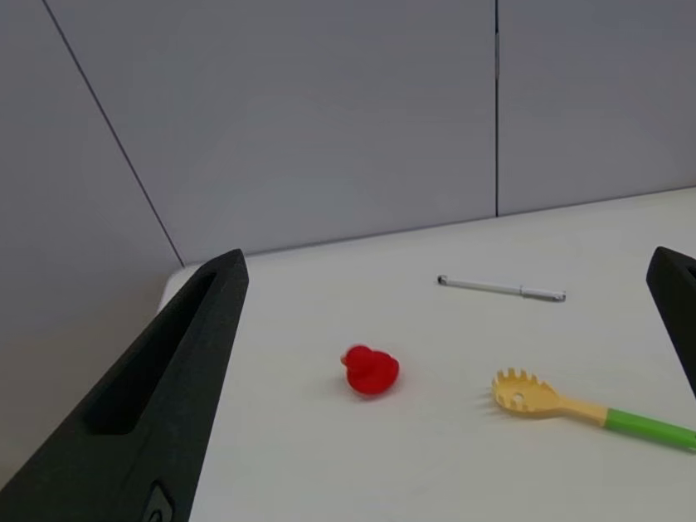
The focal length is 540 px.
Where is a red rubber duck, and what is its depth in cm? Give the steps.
Position in the image: (371, 366)
Edge pixels: (342, 362), (394, 381)
Size in the image = sqrt((394 - 342)**2 + (381 - 362)**2) = 55 px
Real size ~ 5.1 cm
Depth = focal length * real size / size in the image = 540 * 5.1 / 55 = 50.1 cm
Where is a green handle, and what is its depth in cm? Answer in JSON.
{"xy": [625, 422], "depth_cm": 43.9}
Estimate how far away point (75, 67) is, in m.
0.49
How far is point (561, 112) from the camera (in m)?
0.60
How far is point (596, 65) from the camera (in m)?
0.56
